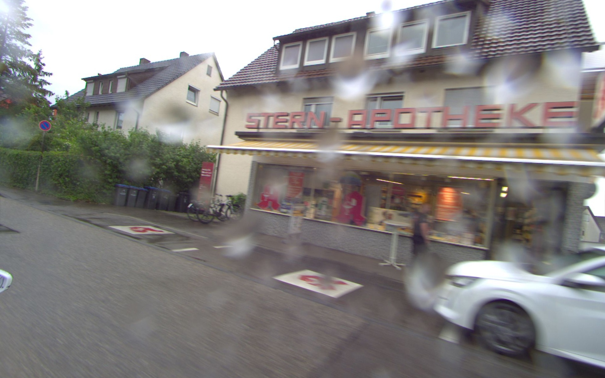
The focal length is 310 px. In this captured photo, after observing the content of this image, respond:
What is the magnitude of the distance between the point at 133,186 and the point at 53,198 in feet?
9.80

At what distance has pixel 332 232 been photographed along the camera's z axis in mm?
9582

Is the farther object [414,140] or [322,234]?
[322,234]

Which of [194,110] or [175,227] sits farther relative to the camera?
[194,110]

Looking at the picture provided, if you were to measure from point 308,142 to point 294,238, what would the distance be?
9.79ft

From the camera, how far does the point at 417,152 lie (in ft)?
23.8

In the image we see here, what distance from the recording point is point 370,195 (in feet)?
31.6

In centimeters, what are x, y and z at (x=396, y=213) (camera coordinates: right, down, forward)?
(269, 45, 902)

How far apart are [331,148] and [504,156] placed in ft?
13.5

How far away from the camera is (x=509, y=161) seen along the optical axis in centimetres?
552

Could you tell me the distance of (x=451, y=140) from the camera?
742 cm

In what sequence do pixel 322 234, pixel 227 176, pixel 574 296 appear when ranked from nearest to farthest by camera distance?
pixel 574 296 → pixel 322 234 → pixel 227 176

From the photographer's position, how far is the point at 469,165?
584 centimetres

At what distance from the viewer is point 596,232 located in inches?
2418

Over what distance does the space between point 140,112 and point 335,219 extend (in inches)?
607

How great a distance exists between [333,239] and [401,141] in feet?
11.2

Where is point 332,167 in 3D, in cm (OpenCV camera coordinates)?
(90, -89, 973)

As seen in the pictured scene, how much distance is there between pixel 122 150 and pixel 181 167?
2802 millimetres

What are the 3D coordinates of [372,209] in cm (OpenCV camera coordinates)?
(202, 34, 914)

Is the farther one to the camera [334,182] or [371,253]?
[334,182]

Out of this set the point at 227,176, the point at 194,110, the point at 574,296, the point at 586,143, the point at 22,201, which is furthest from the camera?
the point at 194,110

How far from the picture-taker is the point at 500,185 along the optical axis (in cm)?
770

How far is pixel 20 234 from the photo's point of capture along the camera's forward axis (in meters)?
6.44
